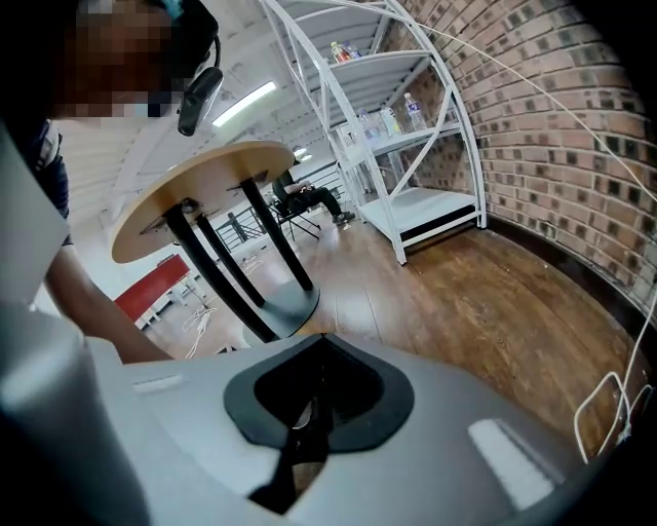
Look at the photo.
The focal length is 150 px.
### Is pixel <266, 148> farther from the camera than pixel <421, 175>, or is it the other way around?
pixel <421, 175>

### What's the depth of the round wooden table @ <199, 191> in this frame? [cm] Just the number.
36.7

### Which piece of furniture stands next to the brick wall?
The white metal shelving unit stands next to the brick wall.

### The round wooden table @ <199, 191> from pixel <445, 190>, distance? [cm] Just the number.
136.8

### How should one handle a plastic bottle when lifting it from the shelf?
Grip the bottle gently around its body and keep it upright so that it is neither crushed nor tipped over.

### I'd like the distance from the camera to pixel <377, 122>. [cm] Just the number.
55.2

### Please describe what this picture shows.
The picture shows a wide-angle view of an indoor room with a wooden floor, a round table with black legs, a white metal shelf holding bottles beside a brick wall, a person close to the camera on the left, and a grey device in the foreground.

